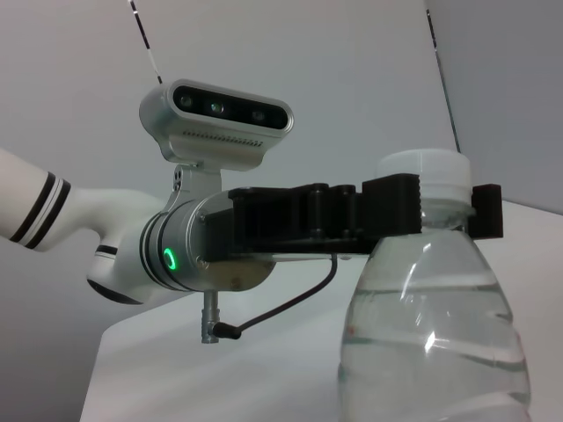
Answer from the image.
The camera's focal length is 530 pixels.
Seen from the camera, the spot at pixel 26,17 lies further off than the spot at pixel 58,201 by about 28 cm.
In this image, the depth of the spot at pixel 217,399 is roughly 50 cm.
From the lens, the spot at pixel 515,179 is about 74 cm away.
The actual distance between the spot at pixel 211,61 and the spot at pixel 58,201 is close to 40 cm.
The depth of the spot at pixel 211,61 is 75 cm.
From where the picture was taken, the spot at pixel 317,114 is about 80 cm away.
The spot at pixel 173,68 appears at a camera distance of 75 cm.
